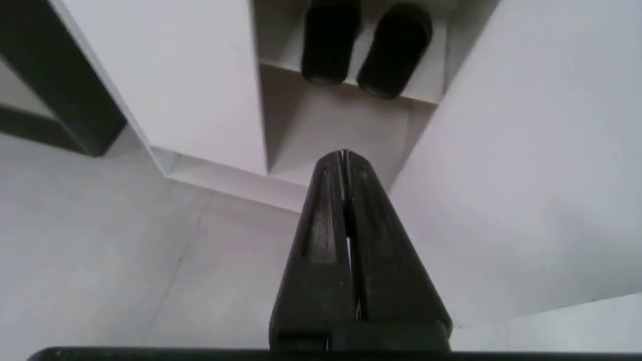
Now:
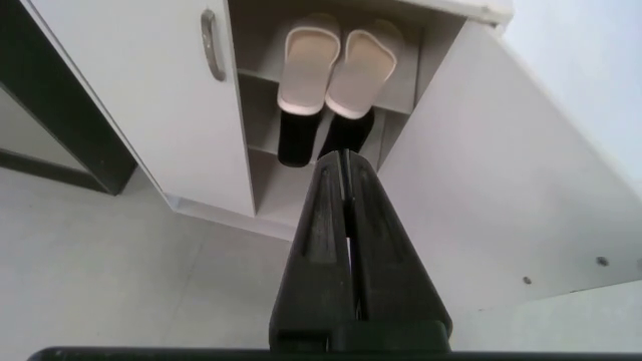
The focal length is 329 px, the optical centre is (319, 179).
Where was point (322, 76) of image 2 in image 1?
out of view
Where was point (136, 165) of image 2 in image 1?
[125, 123]
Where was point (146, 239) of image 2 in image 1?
[131, 208]
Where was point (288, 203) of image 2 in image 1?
[305, 163]
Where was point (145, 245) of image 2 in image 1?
[130, 215]
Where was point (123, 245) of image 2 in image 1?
[103, 215]
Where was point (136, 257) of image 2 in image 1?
[118, 229]
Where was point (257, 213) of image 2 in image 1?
[270, 171]
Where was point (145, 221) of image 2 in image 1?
[132, 188]
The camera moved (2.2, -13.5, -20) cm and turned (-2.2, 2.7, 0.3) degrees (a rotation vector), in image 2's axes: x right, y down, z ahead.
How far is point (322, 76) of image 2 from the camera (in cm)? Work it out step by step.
In image 1: out of view, so can't triangulate
Depth by eye ≈ 53.4 cm
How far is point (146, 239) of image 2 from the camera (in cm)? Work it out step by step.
In image 1: (131, 208)
Lens distortion: small
With the camera's turn undone = (131, 208) rotated by (2.2, -2.7, -0.3) degrees = (111, 197)
Parallax in y = 197 − 239 = -42 px
Pixels from centre = 197 − 179 = 18 px
Depth = (focal length × move down − pixels from centre × move ahead) / parallax = (329 × (-13.5) − 18 × (-20)) / (-42) = (-4441.5 − (-360)) / (-42) = -4081.5 / (-42) = 97.2 cm
